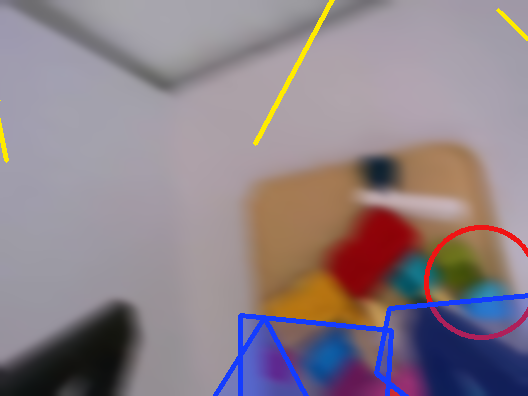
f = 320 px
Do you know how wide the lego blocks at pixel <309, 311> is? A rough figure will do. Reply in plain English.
I'd estimate 5 centimeters.
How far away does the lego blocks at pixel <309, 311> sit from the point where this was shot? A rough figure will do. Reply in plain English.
That's 36 centimeters.
